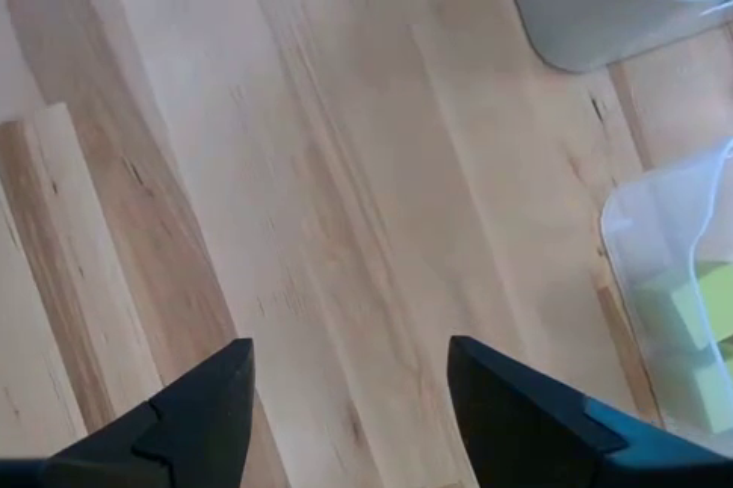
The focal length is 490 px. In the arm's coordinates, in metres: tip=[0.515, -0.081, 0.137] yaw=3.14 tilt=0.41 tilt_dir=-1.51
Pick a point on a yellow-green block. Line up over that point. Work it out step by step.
Yellow-green block: at (671, 319)
Spot straight below the gripper: (339, 323)
Error right in the picture ≈ 0.146 m
Error up in the picture ≈ 0.003 m
Picture right, in the arm's axes = (cos(yaw), sin(yaw)) = (cos(3.14), sin(3.14)) = (-1.000, 0.002)
Picture up, in the arm's axes = (-sin(yaw), cos(yaw)) = (-0.002, -1.000)
Move = error right × picture right + error up × picture up = 0.146 × (-1.000, 0.002) + 0.003 × (-0.002, -1.000) = (-0.146, -0.003) m
New position = tip + move = (0.515, -0.081) + (-0.146, -0.003) = (0.369, -0.084) m
Length of the move = √((-0.146)² + (-0.003)²) = 0.146 m
Lined up before the move (within 0.02 m)? 0.146 ≥ 0.02, so no
